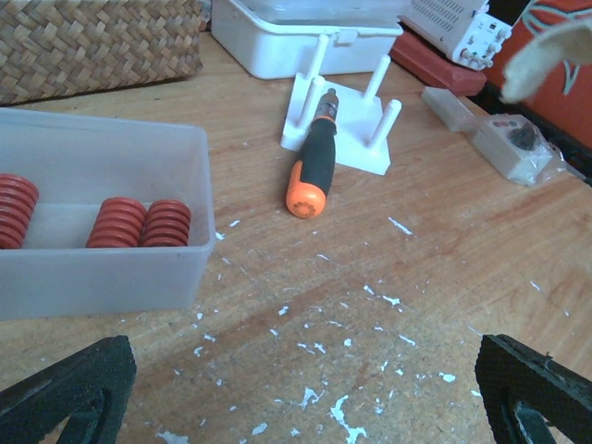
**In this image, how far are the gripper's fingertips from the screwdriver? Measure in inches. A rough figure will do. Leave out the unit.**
9

